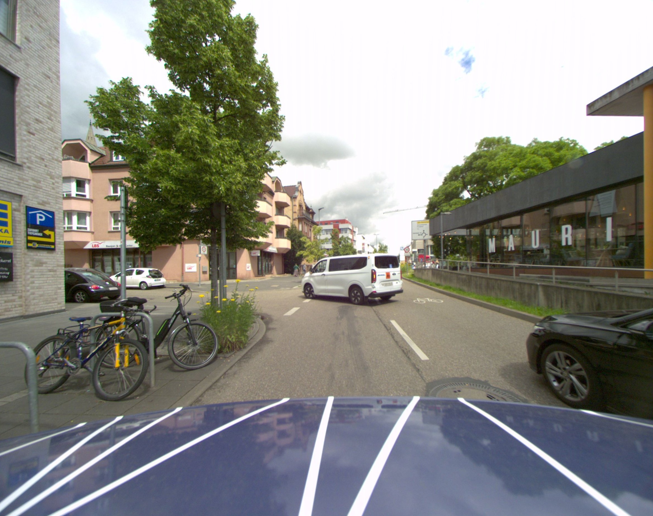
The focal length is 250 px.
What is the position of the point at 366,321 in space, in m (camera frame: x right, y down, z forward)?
(1.23, 1.91, 7.53)

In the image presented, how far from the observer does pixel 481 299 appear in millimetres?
9766

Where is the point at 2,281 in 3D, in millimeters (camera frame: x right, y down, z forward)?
(-8685, 637, 6950)

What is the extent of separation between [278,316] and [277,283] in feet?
43.5

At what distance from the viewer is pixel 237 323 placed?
444 cm

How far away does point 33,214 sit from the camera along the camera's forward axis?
7.84 m

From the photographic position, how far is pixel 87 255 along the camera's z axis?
74.0 ft

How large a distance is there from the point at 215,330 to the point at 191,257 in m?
19.5

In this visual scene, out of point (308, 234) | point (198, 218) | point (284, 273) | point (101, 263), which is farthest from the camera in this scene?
point (308, 234)

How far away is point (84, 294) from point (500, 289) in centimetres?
1681

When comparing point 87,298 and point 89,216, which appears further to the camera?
point 89,216

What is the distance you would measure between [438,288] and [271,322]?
33.7ft

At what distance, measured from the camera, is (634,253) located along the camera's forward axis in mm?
8377

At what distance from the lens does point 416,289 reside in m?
14.9

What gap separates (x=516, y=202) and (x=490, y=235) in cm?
2640

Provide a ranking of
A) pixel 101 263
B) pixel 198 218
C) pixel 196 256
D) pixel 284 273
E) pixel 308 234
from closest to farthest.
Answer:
pixel 198 218 < pixel 196 256 < pixel 101 263 < pixel 284 273 < pixel 308 234

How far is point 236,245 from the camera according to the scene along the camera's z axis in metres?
6.25

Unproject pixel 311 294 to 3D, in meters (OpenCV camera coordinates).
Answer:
(-0.73, 1.74, 11.99)

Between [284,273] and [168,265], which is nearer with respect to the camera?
[168,265]

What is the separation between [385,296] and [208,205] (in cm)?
678

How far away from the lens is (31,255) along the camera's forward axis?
7747mm

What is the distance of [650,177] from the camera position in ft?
23.4

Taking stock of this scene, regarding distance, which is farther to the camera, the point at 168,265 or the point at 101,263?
the point at 101,263
